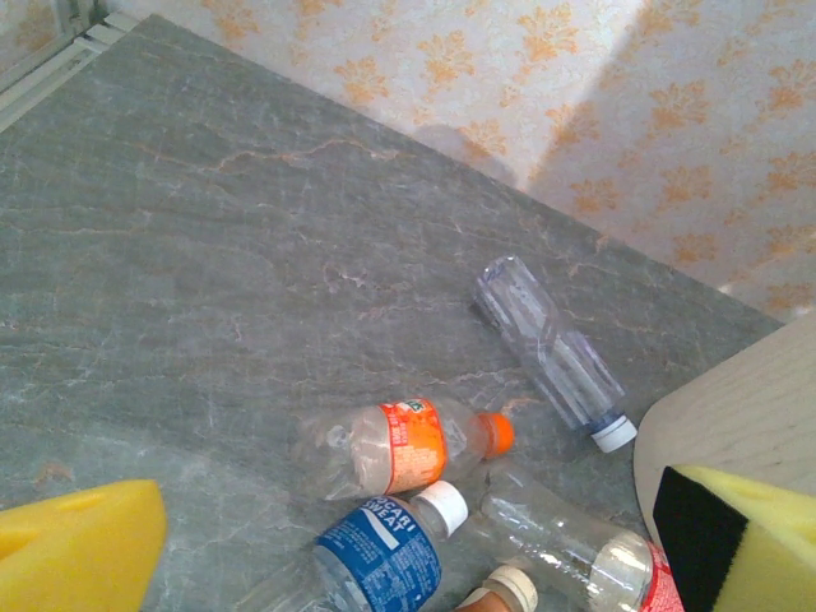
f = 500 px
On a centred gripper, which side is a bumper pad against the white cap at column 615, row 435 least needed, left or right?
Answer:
left
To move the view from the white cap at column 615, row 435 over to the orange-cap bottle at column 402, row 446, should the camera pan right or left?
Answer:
left
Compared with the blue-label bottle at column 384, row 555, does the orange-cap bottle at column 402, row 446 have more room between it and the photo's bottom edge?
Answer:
yes
